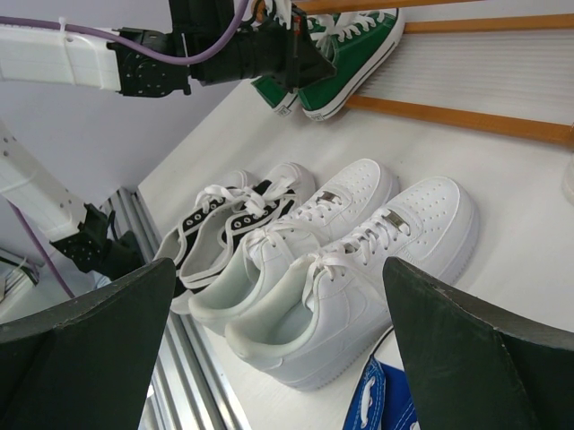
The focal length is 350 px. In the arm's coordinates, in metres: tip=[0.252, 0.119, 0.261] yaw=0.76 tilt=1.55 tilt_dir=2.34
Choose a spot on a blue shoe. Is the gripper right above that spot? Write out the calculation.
Blue shoe: pixel (381, 403)
Where the gripper would land: (412, 389)
Error right in the picture ≈ -0.019 m
Error up in the picture ≈ -0.018 m
Picture right, in the arm's axes = (cos(yaw), sin(yaw)) = (cos(0.76), sin(0.76)) = (0.725, 0.689)
Picture up, in the arm's axes = (-sin(yaw), cos(yaw)) = (-0.689, 0.725)
Move = error right × picture right + error up × picture up = -0.019 × (0.725, 0.689) + (-0.018) × (-0.689, 0.725) = (-0.001, -0.026) m
Goal = tip + move = (0.252, 0.119) + (-0.001, -0.026) = (0.251, 0.093) m
Distance to move = √((-0.001)² + (-0.026)²) = 0.026 m
Lined up (within 0.02 m)? 0.026 ≥ 0.02, so no
